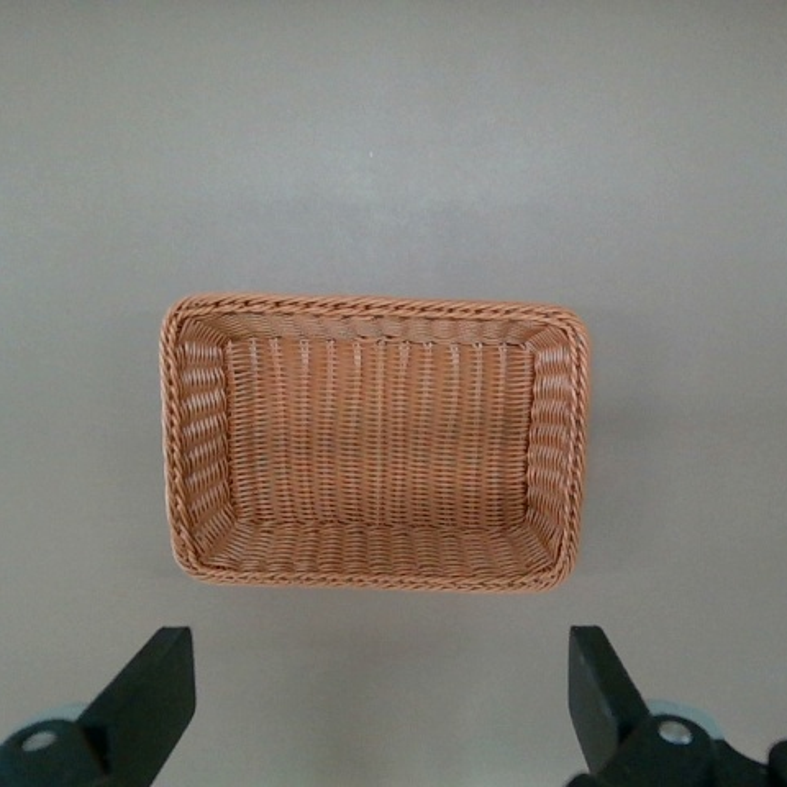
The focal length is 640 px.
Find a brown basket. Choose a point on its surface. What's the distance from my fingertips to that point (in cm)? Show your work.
Where the fingertips would meet: at (383, 641), depth ≈ 16.4 cm
Brown basket: at (358, 441), depth ≈ 57.4 cm
Ahead = object depth − fingertip depth = 57.4 − 16.4 = 41.0 cm
Right of the fingertips ≈ -4.8 cm
Down from the fingertips ≈ -2.5 cm
Total distance = √(ahead² + right² + down²) = √(41.0² + (-4.8)² + (-2.5)²) = 41.4 cm
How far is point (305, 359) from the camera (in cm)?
56.1
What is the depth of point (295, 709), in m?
0.613
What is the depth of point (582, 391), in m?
0.506
